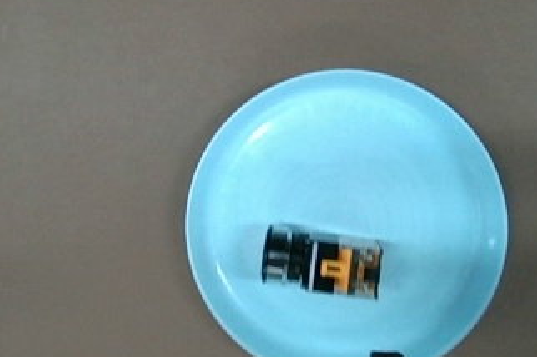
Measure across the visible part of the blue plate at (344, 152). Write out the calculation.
True span ≈ 18.6 cm
Edges: (192, 269), (498, 183)
Span in the image = √((498 - 192)² + (269 - 183)²) = 318 px
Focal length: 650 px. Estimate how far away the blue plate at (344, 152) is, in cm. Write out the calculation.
Distance from the camera = focal length · true span / span in the image = 650 · 18.6 / 318 = 38.0 cm
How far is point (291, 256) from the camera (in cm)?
36.8
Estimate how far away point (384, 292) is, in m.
0.390
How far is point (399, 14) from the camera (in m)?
0.387
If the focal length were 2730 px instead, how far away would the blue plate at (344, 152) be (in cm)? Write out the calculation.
Distance from the camera = focal length · true span / span in the image = 2730 · 18.6 / 318 = 159.7 cm
